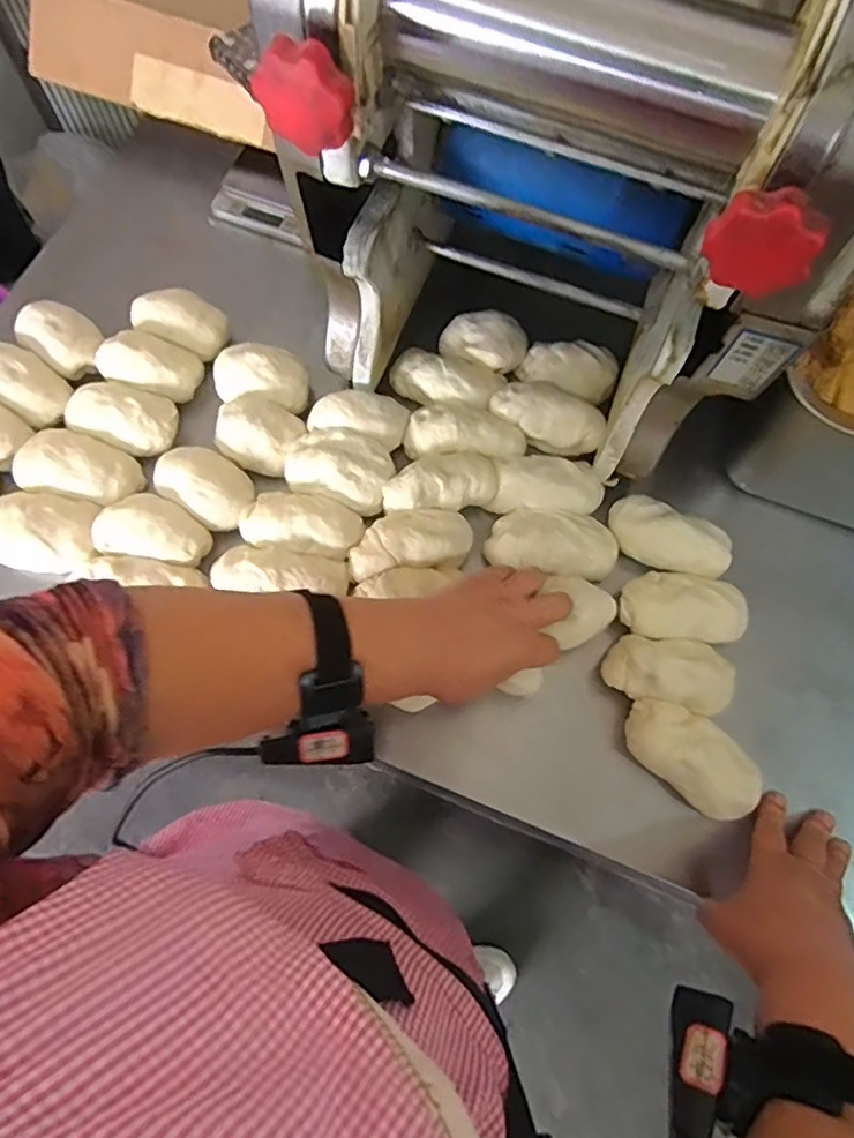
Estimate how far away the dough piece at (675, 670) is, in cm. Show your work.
Opposite edges: (603, 658), (735, 687)
True span ≈ 10.2 cm
Span in pixels = √((735 − 603)² + (687 − 658)²) = 135 px
Focal length ≈ 660 px
Depth = focal length × true span / span in pixels = 660 × 10.2 / 135 = 49.9 cm
